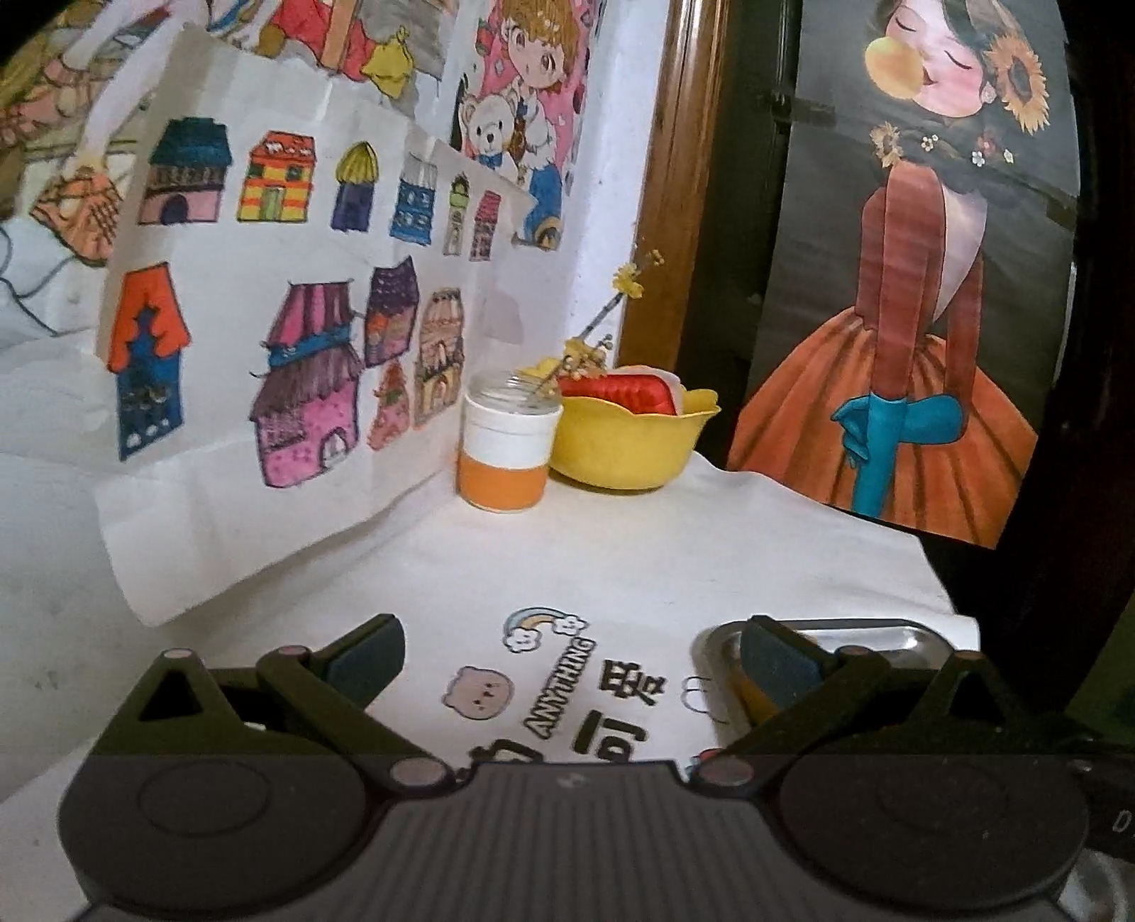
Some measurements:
1. which way does the yellow bowl located at <604, 446> need to move to get to the metal tray located at <908, 645>? left or right?
right
2. Tell me if the jar is up or down from the metal tray located at <908, 645> in this photo.
up
3. Where is the jar relative to the metal tray located at <908, 645> in the image, left or right?
left
4. Is the jar narrow enough to fit in the gripper, which opens to 5 cm?
no
